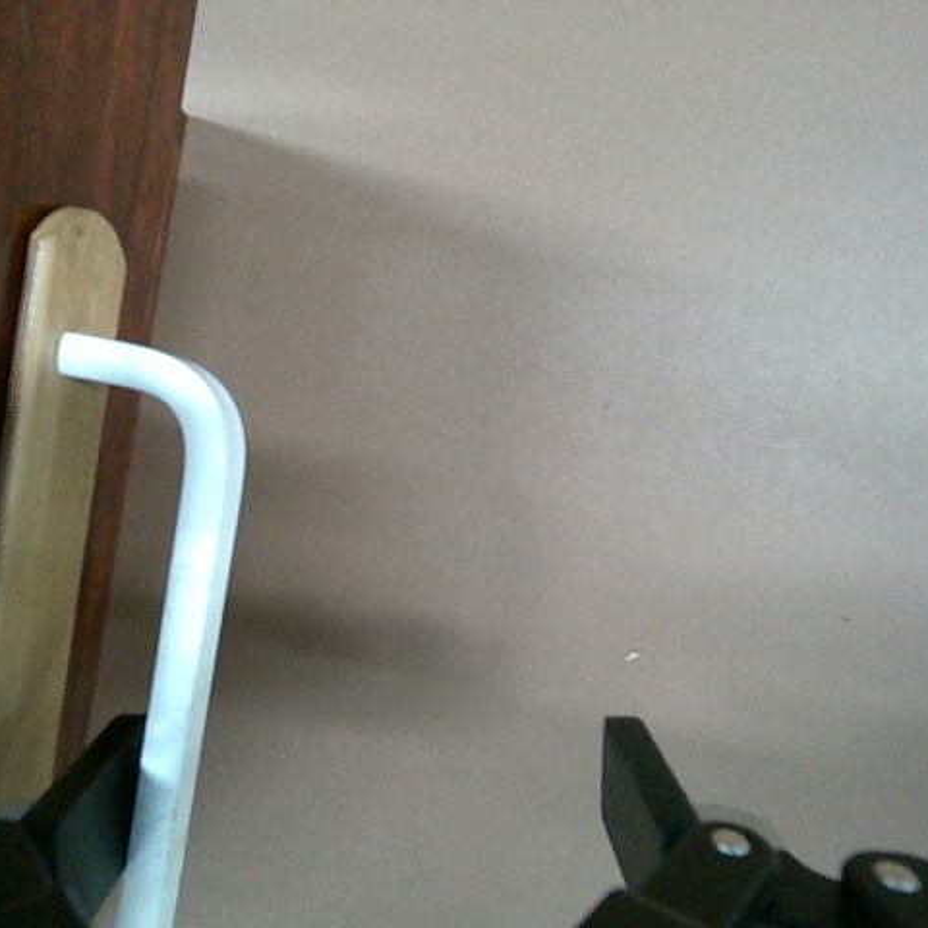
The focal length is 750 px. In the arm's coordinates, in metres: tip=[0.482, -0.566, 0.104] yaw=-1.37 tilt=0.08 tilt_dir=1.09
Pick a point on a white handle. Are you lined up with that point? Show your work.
White handle: pixel (192, 580)
Going straight down, the gripper lands at: (421, 628)
Error right in the picture ~ -0.027 m
Error up in the picture ~ 0.045 m
Picture right, in the arm's axes = (cos(yaw), sin(yaw)) = (cos(-1.37), sin(-1.37)) = (0.199, -0.980)
Picture up, in the arm's axes = (-sin(yaw), cos(yaw)) = (0.980, 0.199)
Move = error right * picture right + error up * picture up = -0.027 * (0.199, -0.980) + 0.045 * (0.980, 0.199) = (0.039, 0.035) m
Goal = tip + move = (0.482, -0.566) + (0.039, 0.035) = (0.521, -0.531) m
Distance to move = sqrt(0.039**2 + 0.035**2) = 0.052 m
Lined up (within 0.02 m)? 0.052 >= 0.02, so no
